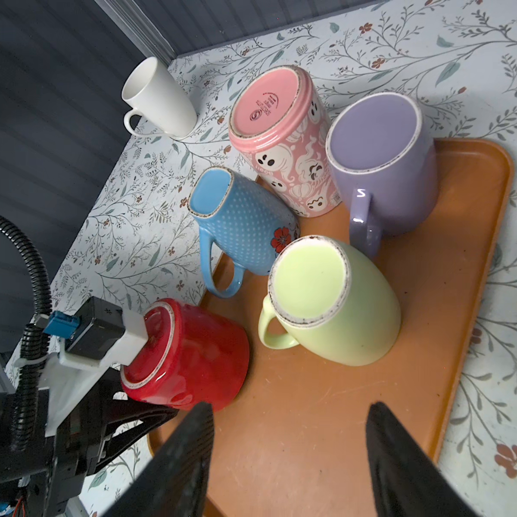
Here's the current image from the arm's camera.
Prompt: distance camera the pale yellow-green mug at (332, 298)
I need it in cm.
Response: 17.2 cm

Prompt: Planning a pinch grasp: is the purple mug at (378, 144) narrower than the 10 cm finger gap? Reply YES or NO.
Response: YES

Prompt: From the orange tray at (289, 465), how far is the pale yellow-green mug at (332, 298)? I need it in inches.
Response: 6.4 in

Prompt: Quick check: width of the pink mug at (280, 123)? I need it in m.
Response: 0.075 m

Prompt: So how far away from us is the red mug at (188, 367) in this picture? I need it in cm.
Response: 23.7 cm

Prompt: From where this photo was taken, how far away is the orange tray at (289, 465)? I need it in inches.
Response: 9.7 in

